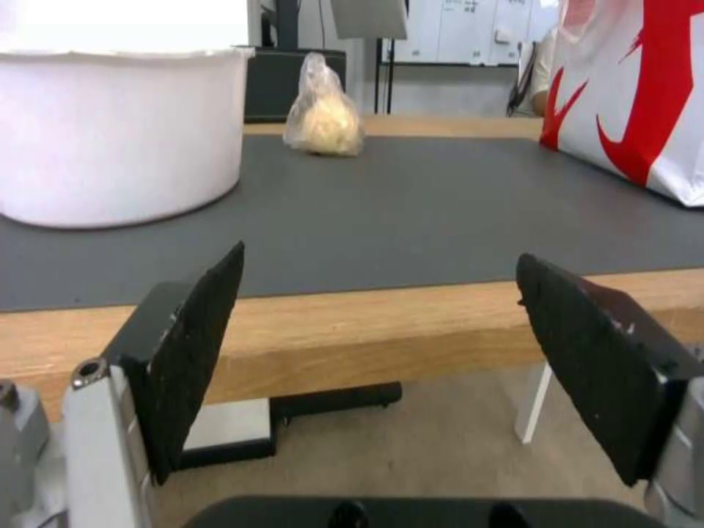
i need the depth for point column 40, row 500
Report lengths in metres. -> The camera is 0.068 metres from point column 40, row 500.
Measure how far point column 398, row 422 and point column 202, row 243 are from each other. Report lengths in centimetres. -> Just about 105.5 centimetres.
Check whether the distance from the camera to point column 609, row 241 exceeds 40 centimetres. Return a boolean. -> False
